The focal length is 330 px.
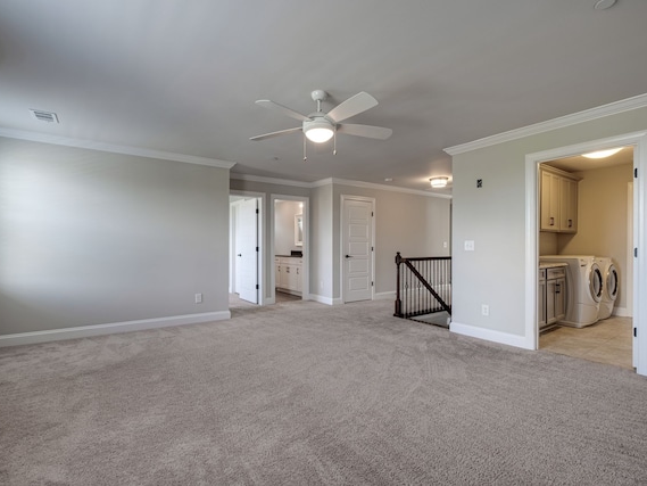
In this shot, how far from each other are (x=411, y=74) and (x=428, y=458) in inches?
101

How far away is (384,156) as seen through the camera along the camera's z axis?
492 centimetres

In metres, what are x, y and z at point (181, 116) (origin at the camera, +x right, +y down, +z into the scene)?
(-1.46, -1.29, 3.36)

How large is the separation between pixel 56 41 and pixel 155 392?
2.56 metres

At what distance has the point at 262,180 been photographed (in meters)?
6.37

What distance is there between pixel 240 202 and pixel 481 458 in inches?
247

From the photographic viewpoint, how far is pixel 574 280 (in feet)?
15.9

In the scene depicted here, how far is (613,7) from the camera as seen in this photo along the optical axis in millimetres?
1898

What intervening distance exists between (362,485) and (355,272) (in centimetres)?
530

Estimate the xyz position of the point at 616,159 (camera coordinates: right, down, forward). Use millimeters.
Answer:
(4303, -1220, 5093)

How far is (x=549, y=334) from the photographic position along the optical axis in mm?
4511

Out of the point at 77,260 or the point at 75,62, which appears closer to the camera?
the point at 75,62

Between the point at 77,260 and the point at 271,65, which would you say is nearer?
the point at 271,65

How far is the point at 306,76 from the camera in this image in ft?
8.51

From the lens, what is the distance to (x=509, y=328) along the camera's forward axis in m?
3.96

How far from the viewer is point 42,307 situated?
3.87 metres

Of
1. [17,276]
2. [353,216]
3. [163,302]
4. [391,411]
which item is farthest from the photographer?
[353,216]

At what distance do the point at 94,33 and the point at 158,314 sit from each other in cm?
360

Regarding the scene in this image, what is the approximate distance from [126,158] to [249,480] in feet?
14.0

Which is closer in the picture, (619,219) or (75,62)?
(75,62)

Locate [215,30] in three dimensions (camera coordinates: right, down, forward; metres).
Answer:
(-0.67, -1.31, 2.03)

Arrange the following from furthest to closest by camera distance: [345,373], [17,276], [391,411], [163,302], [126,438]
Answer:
[163,302] > [17,276] > [345,373] > [391,411] > [126,438]

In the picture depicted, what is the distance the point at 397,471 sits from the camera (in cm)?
171
